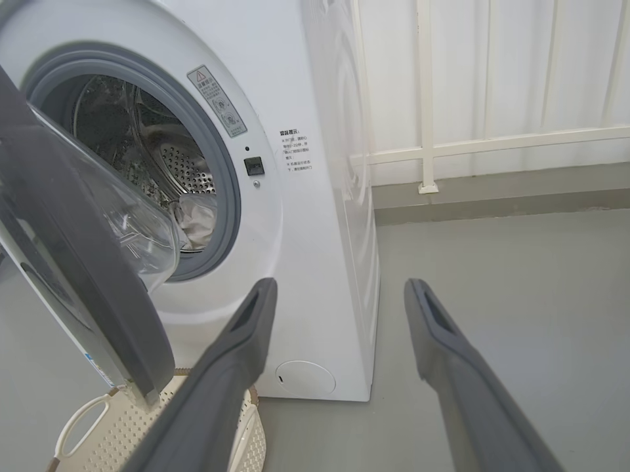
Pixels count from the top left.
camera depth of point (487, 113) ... 35.6in
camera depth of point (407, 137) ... 37.8in
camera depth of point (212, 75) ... 13.4in
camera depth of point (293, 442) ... 20.0in
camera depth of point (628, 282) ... 24.8in
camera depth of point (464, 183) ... 40.1in
